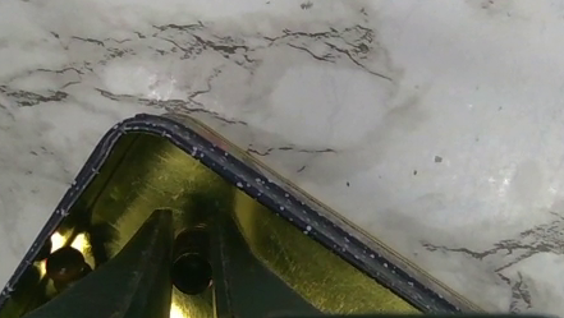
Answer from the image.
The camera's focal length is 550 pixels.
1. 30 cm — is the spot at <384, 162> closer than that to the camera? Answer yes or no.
Yes.
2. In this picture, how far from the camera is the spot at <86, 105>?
About 17.0 cm.
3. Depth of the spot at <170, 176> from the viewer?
About 16.7 cm.
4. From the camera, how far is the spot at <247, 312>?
About 8.0 cm.
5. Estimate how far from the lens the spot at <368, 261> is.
About 12.8 cm.
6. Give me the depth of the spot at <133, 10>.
About 16.7 cm.
